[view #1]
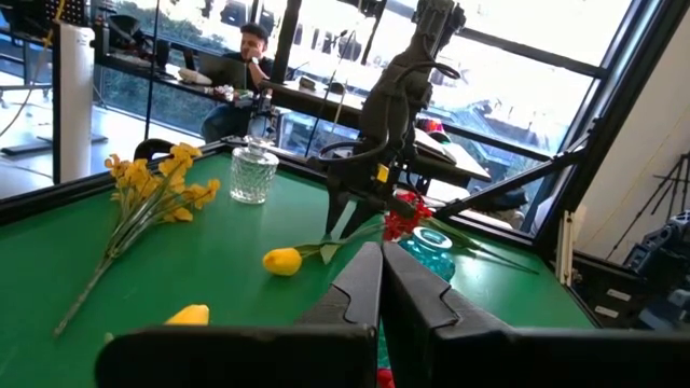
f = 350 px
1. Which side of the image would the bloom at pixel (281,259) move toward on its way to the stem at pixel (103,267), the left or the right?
left
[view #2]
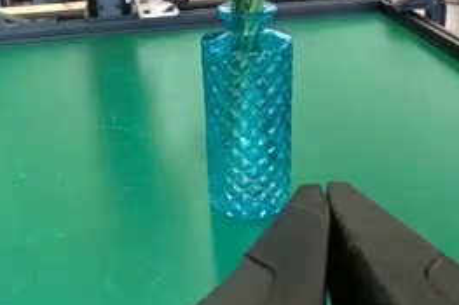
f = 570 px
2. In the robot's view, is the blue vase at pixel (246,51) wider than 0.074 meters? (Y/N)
N
